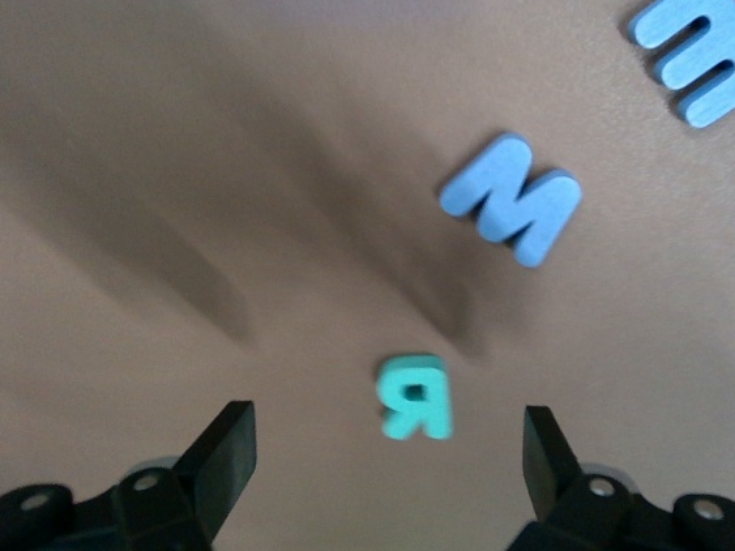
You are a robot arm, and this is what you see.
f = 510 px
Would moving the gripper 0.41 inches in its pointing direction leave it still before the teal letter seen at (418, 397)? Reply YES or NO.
YES
